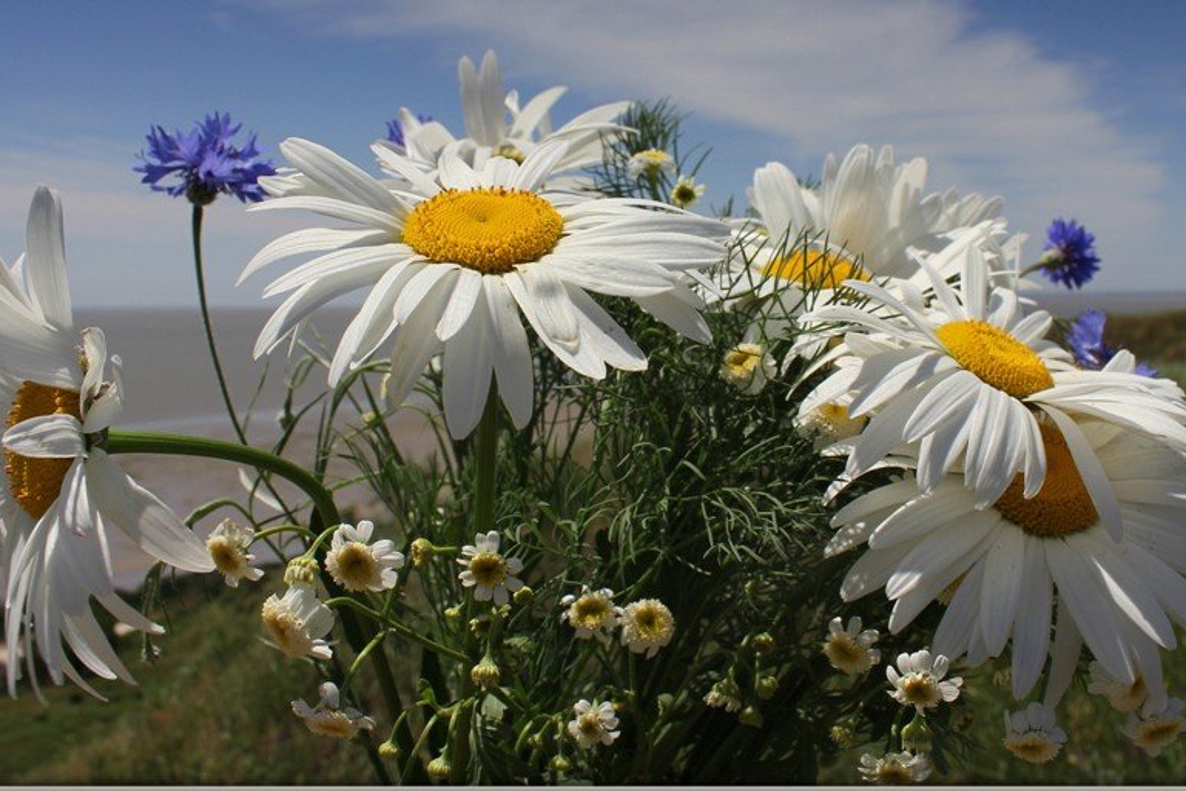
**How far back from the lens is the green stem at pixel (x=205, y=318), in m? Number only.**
0.259

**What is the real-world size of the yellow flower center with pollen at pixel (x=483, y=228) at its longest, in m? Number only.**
0.030

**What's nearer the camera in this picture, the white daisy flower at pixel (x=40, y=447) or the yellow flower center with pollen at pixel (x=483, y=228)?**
white daisy flower

